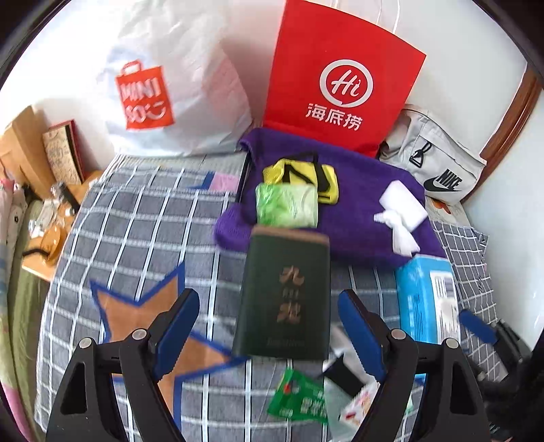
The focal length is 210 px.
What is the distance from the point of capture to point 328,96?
0.262 metres

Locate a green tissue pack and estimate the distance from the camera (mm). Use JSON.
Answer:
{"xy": [287, 206], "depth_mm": 241}

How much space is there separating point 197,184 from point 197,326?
7.59 inches

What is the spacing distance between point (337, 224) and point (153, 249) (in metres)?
0.246

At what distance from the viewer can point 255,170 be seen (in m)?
0.300

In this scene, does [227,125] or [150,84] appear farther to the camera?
[227,125]

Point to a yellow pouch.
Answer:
(303, 180)

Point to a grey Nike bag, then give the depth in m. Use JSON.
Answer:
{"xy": [439, 170], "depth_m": 0.322}

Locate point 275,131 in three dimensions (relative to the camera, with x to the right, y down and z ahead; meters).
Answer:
(0.012, -0.178, 0.323)

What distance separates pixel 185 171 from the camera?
28.9cm

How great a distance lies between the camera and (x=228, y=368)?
0.177 m

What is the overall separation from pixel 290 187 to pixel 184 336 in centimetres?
19.9

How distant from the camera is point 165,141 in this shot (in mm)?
256

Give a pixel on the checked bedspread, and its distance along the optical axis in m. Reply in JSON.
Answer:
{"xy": [136, 238], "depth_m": 0.227}

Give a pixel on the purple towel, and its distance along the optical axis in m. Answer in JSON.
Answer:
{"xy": [357, 218], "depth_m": 0.300}

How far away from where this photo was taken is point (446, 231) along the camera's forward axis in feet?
1.141

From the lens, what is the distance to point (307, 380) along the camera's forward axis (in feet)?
0.587

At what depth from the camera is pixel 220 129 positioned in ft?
0.896

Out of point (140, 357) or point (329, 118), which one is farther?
point (329, 118)

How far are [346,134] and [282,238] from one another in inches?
9.92

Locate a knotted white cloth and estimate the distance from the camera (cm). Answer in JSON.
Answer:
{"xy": [400, 235], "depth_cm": 27.6}

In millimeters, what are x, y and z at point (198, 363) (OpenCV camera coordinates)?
(-71, 128, 174)

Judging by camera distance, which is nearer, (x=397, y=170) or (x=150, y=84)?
(x=150, y=84)
